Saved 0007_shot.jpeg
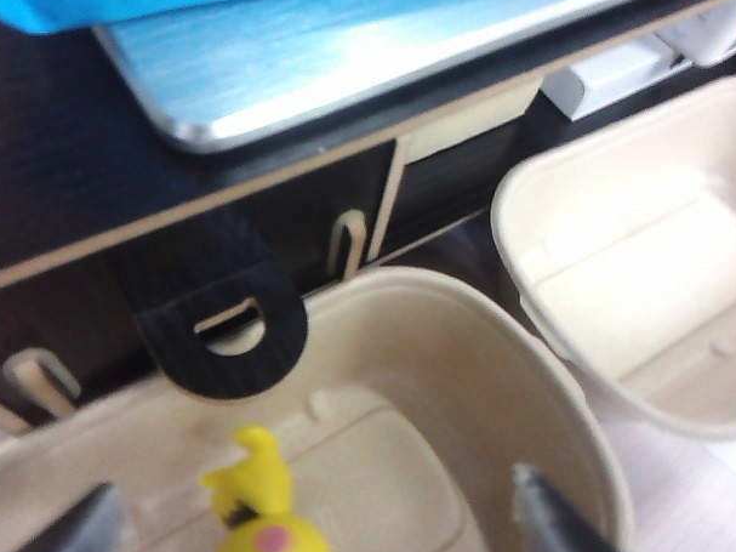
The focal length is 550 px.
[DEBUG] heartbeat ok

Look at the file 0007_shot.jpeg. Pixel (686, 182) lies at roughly 27 cm from the camera.
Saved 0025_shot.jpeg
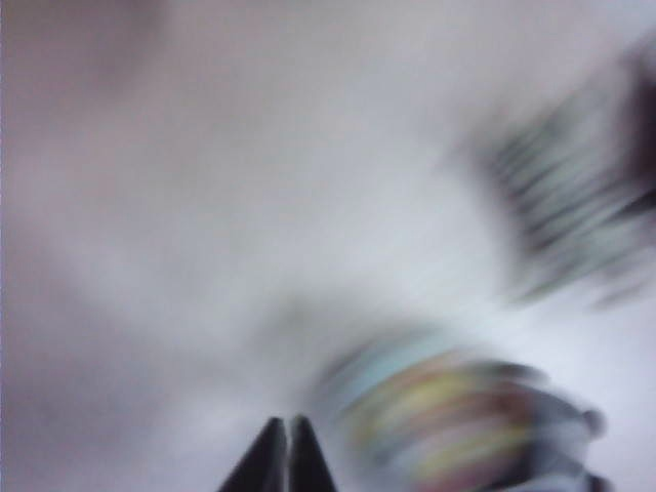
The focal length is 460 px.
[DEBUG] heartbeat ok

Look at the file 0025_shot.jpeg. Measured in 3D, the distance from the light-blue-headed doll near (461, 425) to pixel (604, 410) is 5 cm.
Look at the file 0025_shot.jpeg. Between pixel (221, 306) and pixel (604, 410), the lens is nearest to pixel (221, 306).
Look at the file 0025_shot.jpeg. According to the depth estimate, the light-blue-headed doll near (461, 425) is 12 cm from the camera.
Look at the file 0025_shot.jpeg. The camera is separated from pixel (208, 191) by 12 cm.
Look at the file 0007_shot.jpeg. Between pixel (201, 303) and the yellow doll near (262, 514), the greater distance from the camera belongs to the yellow doll near (262, 514).
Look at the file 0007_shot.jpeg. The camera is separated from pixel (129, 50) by 10 cm.
